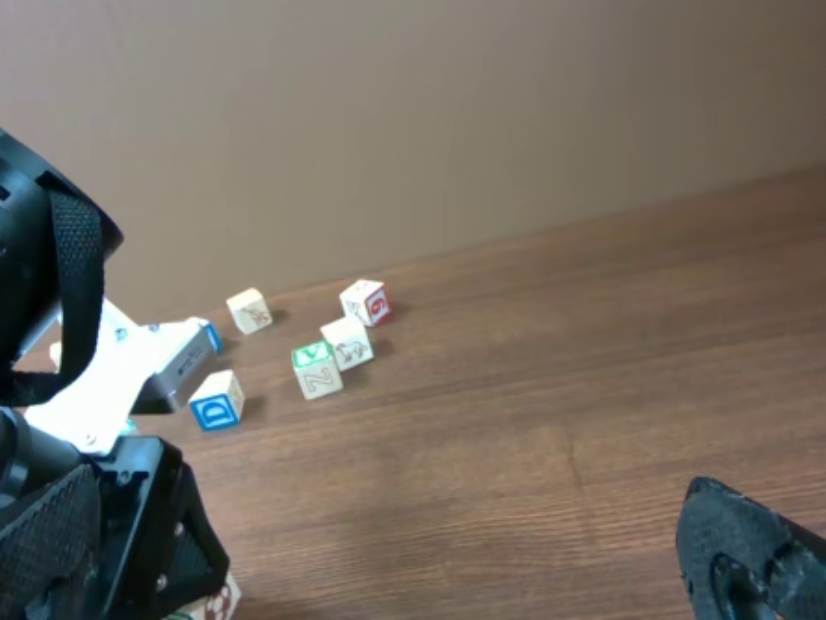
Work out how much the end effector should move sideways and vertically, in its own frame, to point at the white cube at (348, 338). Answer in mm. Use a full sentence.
The in-plane displacement from the gripper axis to the white cube at (348, 338) amounts to 35 millimeters left and 164 millimeters down.

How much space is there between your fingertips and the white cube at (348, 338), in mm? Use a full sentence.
The white cube at (348, 338) is located 379 millimeters from the end effector's fingertips.

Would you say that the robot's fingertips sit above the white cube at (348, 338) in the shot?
No.

